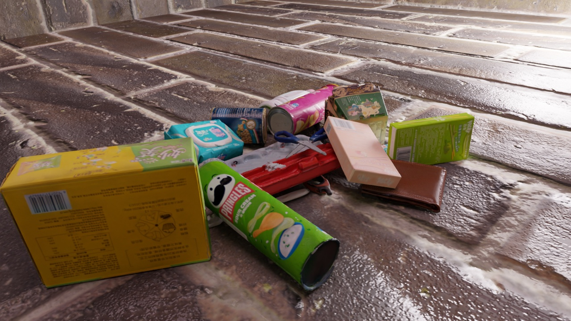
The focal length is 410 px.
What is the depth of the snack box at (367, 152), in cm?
67.7
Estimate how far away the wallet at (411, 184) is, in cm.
66.9
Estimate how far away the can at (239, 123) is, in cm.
85.0
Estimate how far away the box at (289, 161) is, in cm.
71.2
